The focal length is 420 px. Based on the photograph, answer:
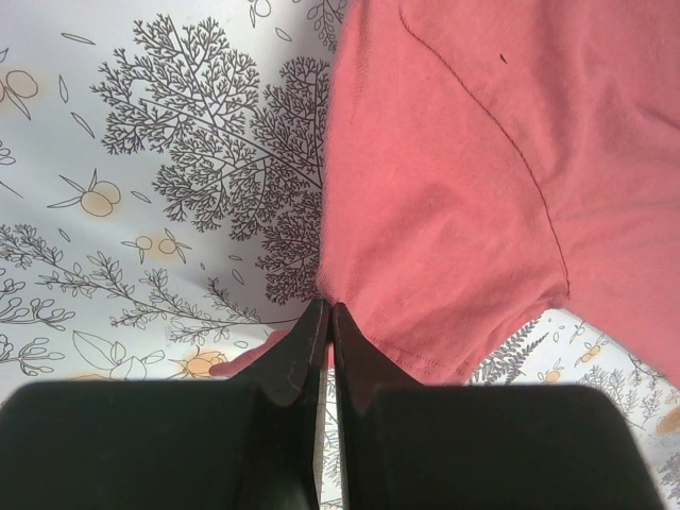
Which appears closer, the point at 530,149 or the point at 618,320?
the point at 530,149

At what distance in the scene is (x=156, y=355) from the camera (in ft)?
0.639

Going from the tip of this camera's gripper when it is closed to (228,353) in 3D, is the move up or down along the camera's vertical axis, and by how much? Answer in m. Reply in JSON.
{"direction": "down", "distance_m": 0.029}

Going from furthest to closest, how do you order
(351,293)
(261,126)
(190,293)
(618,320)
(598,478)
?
(618,320), (351,293), (190,293), (261,126), (598,478)

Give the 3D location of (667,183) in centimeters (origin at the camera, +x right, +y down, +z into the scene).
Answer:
(19.5, -4.4, 23.9)

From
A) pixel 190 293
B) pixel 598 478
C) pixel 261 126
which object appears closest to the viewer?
pixel 598 478

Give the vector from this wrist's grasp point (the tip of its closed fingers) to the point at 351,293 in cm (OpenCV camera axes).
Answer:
(1.1, -0.1, 5.7)

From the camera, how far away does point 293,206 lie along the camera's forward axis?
179mm

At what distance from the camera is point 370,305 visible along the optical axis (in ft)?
0.703

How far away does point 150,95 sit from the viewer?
14.3 centimetres

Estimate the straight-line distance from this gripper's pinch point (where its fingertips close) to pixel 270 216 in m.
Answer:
0.052

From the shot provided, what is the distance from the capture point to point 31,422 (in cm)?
3.1

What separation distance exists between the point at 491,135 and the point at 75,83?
17.1 centimetres

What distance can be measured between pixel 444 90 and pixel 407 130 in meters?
0.023

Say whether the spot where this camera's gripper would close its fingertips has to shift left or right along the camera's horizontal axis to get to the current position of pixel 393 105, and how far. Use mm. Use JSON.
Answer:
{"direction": "right", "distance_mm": 28}

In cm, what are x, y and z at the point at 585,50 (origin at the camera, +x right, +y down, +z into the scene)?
(11.4, -9.4, 18.5)

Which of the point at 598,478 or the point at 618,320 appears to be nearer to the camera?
the point at 598,478

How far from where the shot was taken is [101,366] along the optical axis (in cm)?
18.8

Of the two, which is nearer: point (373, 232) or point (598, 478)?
point (598, 478)

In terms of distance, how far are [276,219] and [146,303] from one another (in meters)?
0.068

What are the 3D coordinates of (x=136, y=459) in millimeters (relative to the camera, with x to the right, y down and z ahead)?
(-14, 14, 29)

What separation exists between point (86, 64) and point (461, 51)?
14.1cm

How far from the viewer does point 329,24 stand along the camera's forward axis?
0.149 meters

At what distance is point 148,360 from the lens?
0.638 ft

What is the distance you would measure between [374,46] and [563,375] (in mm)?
271

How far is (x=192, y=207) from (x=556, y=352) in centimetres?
25.9

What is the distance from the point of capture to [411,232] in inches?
8.06
